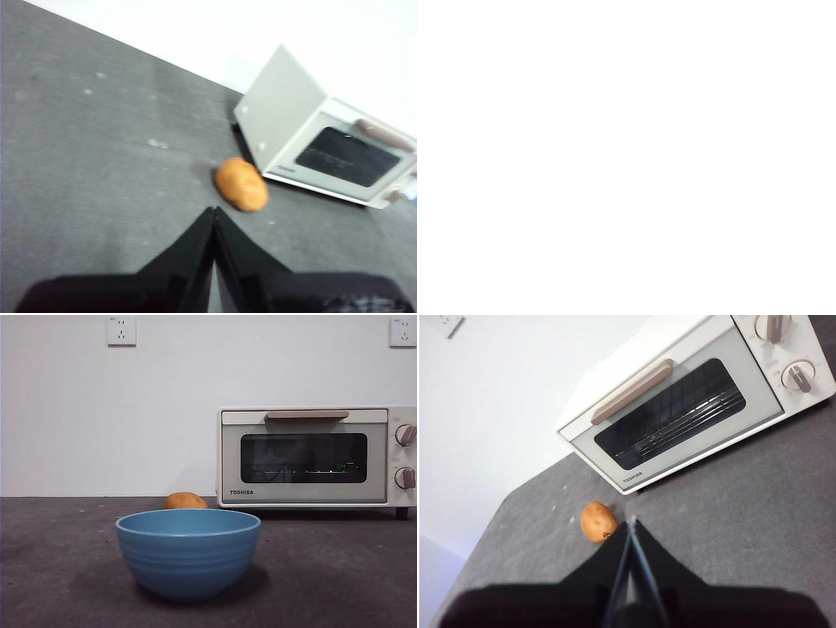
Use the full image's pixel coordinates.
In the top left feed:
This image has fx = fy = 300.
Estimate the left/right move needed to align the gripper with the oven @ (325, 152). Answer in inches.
8 in to the right

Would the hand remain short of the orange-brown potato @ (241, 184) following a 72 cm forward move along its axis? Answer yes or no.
No

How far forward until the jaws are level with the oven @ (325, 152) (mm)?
376 mm

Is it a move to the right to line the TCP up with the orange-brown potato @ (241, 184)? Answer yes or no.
Yes

